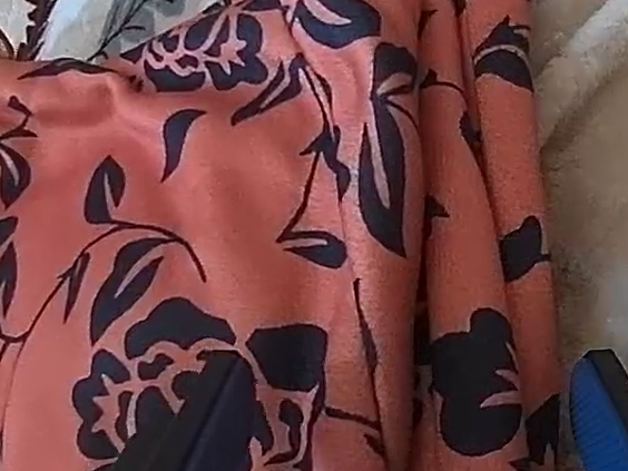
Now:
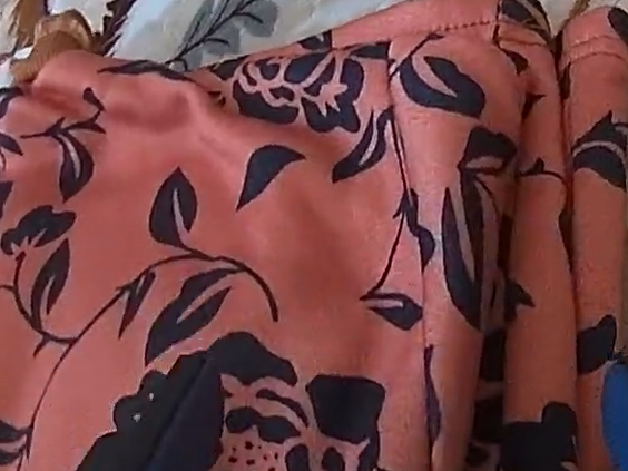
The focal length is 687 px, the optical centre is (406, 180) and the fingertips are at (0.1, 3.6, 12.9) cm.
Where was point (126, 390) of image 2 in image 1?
[79, 374]
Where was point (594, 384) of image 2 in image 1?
[524, 292]
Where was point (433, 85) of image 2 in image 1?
[328, 19]
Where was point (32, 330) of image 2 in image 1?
out of view
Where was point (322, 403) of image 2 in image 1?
[266, 356]
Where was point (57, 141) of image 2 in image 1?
out of view
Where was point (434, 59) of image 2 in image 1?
out of view
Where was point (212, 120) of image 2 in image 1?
[132, 103]
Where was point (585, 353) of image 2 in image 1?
[510, 258]
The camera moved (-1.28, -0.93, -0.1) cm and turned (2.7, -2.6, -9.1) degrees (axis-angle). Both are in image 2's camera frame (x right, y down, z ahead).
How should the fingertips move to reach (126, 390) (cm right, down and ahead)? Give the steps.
Same point in image 1: (79, 374)
Lens distortion: too large to triangulate
Depth by eye: about 15.4 cm
Right of the camera: about -6.9 cm
Down from the camera: about 5.2 cm
Offset = (right, down, depth) - fingertips = (-6.9, 5.2, 15.4) - (0.1, 3.6, 12.9) = (-7.0, 1.6, 2.5) cm
Between the fingers? no
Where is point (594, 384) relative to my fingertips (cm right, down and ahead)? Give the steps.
Same point in image 1: (524, 292)
Lens distortion: too large to triangulate
Depth by eye: about 13.4 cm
Right of the camera: about 3.9 cm
Down from the camera: about 4.2 cm
Offset = (right, down, depth) - fingertips = (3.9, 4.2, 13.4) - (0.1, 3.6, 12.9) = (3.8, 0.6, 0.5) cm
Between the fingers? maybe
